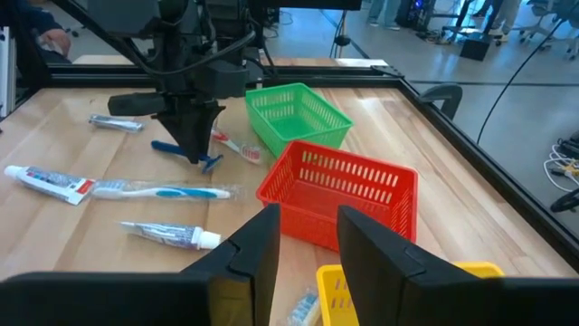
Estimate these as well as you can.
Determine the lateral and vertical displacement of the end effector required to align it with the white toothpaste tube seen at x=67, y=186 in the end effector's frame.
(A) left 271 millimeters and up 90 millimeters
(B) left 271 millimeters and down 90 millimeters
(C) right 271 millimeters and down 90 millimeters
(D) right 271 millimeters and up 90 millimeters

(B)

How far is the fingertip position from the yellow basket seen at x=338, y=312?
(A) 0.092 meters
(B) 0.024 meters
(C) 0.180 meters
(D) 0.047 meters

(C)

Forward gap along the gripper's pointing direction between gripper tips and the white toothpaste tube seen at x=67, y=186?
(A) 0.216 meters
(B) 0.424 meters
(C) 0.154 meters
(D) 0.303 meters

(A)

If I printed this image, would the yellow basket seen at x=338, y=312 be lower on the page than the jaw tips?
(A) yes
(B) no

(A)

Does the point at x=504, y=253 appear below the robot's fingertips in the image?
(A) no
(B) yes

(B)

